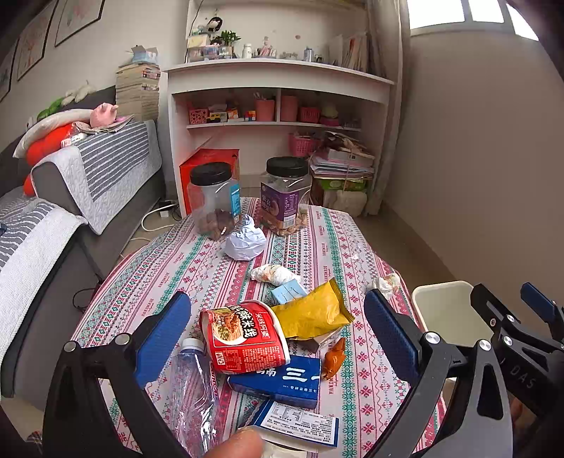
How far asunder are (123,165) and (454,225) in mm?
1356

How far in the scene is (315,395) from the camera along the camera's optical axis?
7.56 inches

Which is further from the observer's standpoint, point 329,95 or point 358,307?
point 329,95

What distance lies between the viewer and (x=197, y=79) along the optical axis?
2.167 ft

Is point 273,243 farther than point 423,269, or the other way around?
point 423,269

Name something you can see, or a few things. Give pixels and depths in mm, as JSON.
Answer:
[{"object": "red noodle cup", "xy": [243, 338], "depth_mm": 221}, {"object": "bin", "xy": [444, 307], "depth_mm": 415}, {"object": "blue box", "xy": [282, 381], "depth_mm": 208}, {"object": "worktop", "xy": [360, 370], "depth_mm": 249}, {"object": "yellow packet", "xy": [312, 312], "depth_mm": 278}]

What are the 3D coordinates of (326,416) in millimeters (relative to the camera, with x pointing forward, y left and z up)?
(193, -61, -230)

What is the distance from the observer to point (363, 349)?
0.278 m

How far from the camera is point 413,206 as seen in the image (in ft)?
2.917

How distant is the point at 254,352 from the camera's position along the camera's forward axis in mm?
212

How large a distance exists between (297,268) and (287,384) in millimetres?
250

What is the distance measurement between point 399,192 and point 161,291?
1107mm

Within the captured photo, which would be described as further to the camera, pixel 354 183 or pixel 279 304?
pixel 354 183

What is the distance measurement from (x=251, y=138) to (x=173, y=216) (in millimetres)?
643

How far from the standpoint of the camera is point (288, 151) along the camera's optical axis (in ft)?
4.259

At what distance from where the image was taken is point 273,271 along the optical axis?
0.383m

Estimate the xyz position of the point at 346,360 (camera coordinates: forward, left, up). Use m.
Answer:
(0.266, -0.101, -0.187)

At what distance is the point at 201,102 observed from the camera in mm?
986
